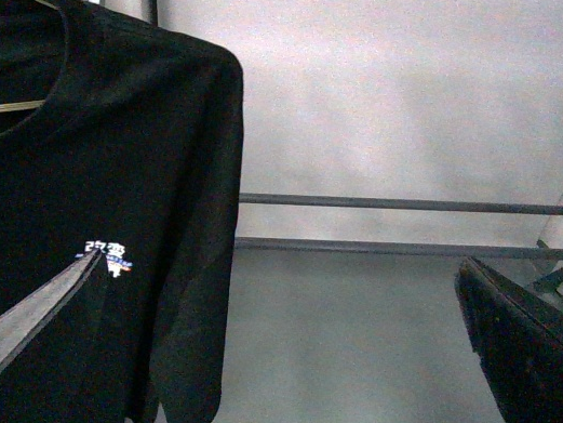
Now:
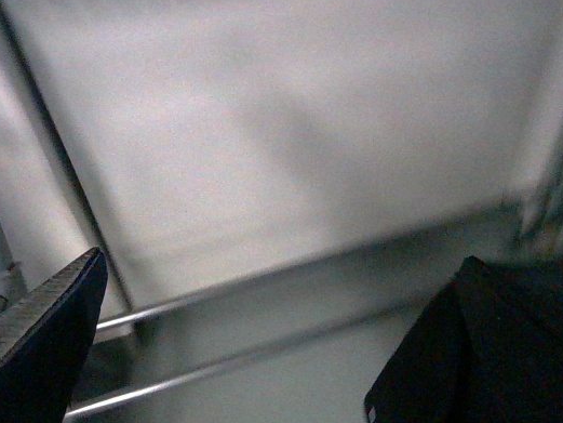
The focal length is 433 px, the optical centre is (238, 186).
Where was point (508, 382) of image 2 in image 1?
on the gripper
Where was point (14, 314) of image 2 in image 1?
on the gripper
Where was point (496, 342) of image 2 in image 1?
on the gripper
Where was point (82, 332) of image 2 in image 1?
on the gripper
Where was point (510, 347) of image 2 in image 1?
on the gripper
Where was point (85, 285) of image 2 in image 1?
on the gripper
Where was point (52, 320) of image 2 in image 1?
on the gripper
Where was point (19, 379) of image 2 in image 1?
on the gripper
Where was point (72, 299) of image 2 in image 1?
on the gripper
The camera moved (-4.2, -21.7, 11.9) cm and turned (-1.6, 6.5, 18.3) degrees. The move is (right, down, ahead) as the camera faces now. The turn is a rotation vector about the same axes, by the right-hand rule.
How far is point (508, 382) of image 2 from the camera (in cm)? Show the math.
Same point in image 1: it moves with the camera, so can't triangulate
Estimated depth: about 8.3 cm
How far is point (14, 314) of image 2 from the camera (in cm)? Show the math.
Same point in image 1: it moves with the camera, so can't triangulate
Estimated depth: about 7.4 cm
